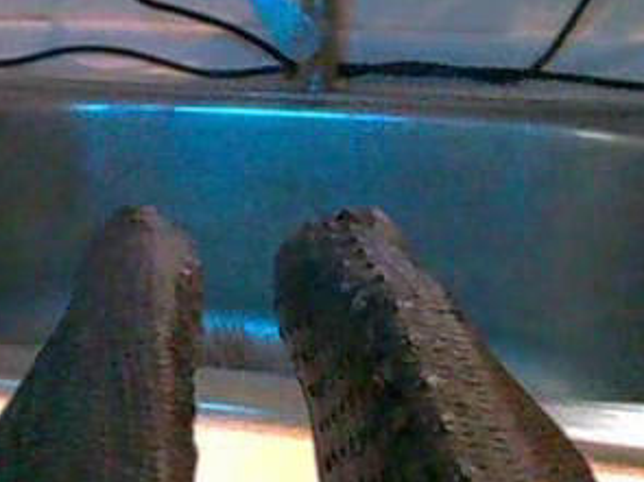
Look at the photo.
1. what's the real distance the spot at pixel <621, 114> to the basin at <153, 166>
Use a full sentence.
In the real scene, the spot at pixel <621, 114> and the basin at <153, 166> are separated by 289 mm, point to point.
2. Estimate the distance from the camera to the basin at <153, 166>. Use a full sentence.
The picture puts the basin at <153, 166> at a depth of 571 mm.
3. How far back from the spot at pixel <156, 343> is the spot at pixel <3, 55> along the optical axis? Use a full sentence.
The extra depth of the spot at pixel <3, 55> over the spot at pixel <156, 343> is 570 mm.
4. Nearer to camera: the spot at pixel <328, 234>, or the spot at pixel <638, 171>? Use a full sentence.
Of the spot at pixel <638, 171> and the spot at pixel <328, 234>, the one nearer the lens is the spot at pixel <328, 234>.
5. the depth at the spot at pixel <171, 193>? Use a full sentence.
The estimated depth of the spot at pixel <171, 193> from the camera is 576 mm.
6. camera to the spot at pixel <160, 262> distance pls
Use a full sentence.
The camera sees the spot at pixel <160, 262> at a depth of 90 mm.
